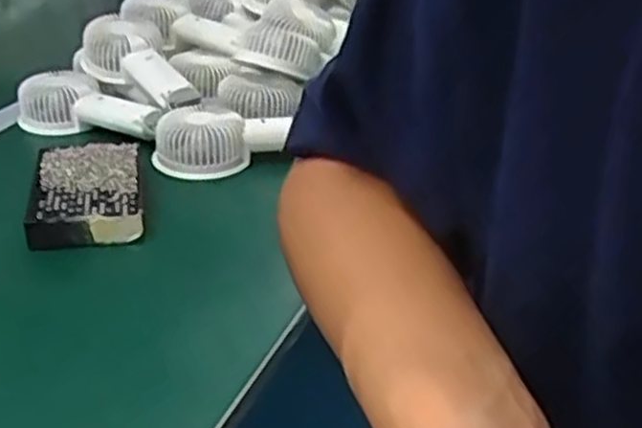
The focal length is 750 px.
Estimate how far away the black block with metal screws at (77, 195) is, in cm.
62.1
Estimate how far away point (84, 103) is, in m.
0.736
